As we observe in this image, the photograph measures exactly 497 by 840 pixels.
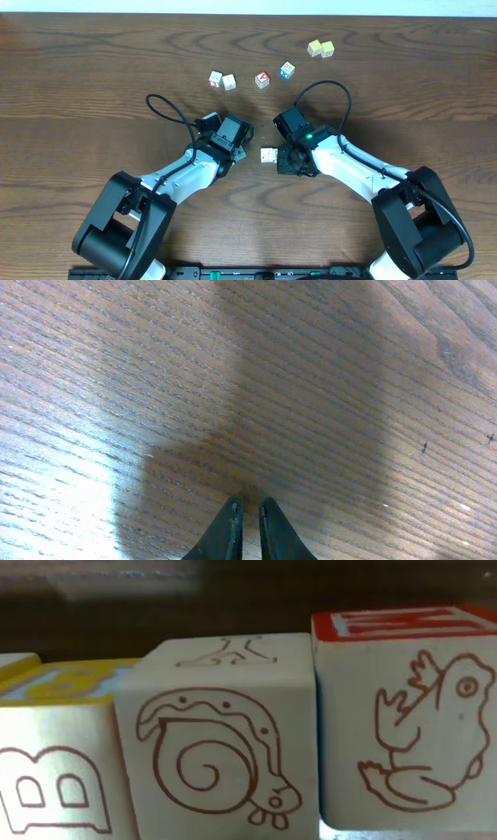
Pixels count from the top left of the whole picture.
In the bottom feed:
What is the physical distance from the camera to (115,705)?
0.065 metres

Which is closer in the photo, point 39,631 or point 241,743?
point 241,743

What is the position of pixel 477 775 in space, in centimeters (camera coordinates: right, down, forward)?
(3.3, 1.1, 6.0)

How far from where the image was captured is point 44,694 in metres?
0.071

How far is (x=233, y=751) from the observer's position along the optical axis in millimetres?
62

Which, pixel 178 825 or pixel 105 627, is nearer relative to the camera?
pixel 178 825

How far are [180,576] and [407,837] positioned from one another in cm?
7.8

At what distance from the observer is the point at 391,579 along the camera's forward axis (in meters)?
0.081

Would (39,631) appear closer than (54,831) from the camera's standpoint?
No

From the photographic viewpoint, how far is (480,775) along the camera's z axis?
0.196 ft

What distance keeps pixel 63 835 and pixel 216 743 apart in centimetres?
3.3

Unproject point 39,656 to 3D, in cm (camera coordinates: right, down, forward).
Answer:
(-4.7, -1.0, 9.5)

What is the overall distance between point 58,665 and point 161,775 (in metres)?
0.043

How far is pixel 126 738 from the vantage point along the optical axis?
64mm

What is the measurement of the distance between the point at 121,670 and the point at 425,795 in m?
0.058

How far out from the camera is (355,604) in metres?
0.084

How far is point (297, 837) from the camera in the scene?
67mm

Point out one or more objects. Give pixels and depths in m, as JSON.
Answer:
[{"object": "snail block", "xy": [224, 748], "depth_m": 0.062}, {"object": "frog block", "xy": [433, 728], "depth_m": 0.058}]
